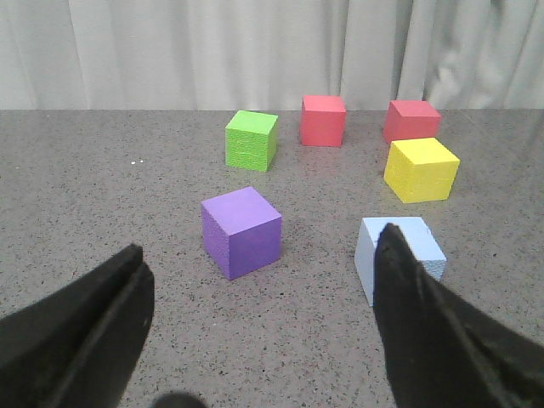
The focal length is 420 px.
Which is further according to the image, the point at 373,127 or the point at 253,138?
the point at 373,127

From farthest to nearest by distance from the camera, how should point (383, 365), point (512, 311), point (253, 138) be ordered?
1. point (253, 138)
2. point (512, 311)
3. point (383, 365)

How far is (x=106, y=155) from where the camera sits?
0.600m

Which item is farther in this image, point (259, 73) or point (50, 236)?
point (259, 73)

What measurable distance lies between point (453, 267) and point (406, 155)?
0.147 m

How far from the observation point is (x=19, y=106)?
71.5cm

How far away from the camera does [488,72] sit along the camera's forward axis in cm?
76.9

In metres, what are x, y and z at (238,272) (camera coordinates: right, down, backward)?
(-0.034, 0.086, -0.410)

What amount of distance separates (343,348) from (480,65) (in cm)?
62.9

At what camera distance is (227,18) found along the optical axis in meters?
0.667

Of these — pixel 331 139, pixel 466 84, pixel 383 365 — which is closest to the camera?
pixel 383 365

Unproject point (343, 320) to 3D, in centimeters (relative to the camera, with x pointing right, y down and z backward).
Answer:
(6.4, 12.2, -37.6)

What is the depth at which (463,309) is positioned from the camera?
0.081 meters

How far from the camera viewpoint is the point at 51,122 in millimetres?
680

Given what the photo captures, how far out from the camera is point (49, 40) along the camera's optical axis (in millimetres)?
661

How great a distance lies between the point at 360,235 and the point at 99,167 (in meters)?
0.367

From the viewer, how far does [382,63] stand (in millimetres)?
724

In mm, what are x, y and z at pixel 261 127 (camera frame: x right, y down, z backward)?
(-15, -77, -560)

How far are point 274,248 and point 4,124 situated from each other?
0.518 meters

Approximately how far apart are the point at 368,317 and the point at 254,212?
0.470 feet

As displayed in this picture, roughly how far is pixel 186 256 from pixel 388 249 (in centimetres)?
35.4

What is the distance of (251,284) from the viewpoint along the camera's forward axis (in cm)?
40.8

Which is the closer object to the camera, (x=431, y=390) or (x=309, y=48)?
(x=431, y=390)
